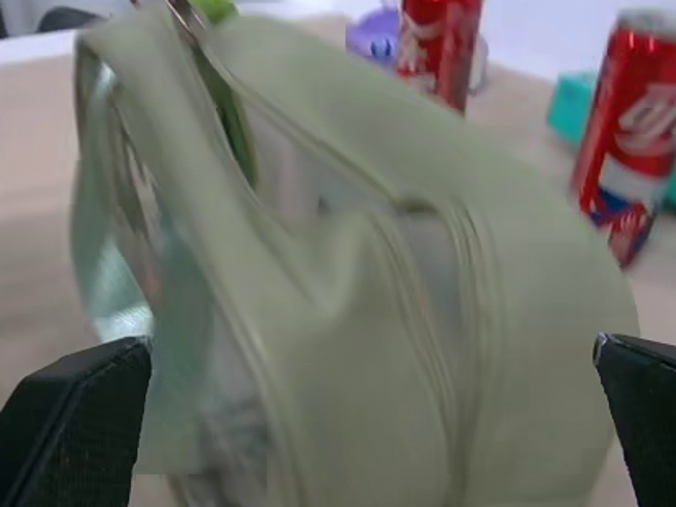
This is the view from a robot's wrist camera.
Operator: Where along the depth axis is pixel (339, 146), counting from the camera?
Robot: That's 0.166 m.
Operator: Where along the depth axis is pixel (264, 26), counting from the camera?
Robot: That's 0.213 m.
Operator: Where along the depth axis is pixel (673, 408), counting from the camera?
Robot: That's 0.084 m.
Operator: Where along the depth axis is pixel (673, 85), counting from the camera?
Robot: That's 0.349 m.
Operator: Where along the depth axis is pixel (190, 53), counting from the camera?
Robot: That's 0.188 m.
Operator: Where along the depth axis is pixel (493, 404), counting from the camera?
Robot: That's 0.160 m.
